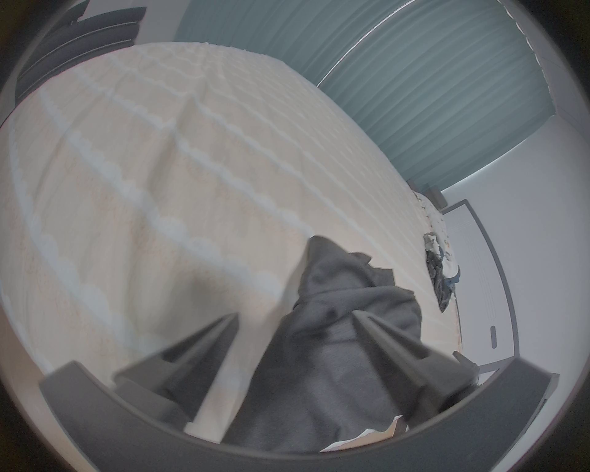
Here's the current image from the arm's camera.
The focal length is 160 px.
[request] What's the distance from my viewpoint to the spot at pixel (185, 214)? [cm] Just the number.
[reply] 10.9
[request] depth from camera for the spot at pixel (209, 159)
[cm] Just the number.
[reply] 14.0
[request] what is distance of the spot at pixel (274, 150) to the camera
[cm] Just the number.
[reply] 21.0
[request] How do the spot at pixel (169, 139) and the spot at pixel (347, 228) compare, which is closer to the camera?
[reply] spot at pixel (169, 139)
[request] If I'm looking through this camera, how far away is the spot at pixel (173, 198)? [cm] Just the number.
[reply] 10.6
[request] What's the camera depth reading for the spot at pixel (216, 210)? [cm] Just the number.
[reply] 12.7
